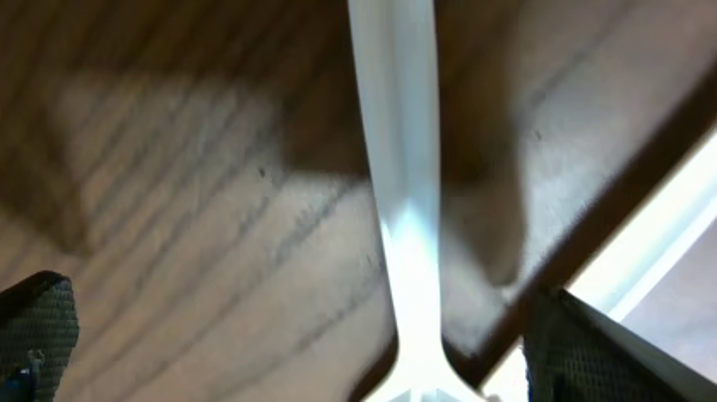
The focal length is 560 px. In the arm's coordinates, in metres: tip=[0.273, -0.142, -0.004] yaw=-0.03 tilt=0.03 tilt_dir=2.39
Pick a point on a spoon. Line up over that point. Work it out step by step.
Spoon: at (423, 397)
Spot straight below the gripper: (295, 280)
Offset right in the picture ≈ 0.026 m
Offset up in the picture ≈ -0.025 m
Picture right, in the arm's axes = (cos(yaw), sin(yaw)) = (cos(-0.03), sin(-0.03)) = (1.000, -0.030)
Picture up, in the arm's axes = (-sin(yaw), cos(yaw)) = (0.030, 1.000)
Move = offset right * picture right + offset up * picture up = 0.026 * (1.000, -0.030) + (-0.025) * (0.030, 1.000) = (0.025, -0.026) m
New position = tip + move = (0.273, -0.142) + (0.025, -0.026) = (0.298, -0.168) m
Distance to move = sqrt(0.025^2 + (-0.026)^2) = 0.036 m
Lined up before the move (within 0.02 m)? 0.036 >= 0.02, so no
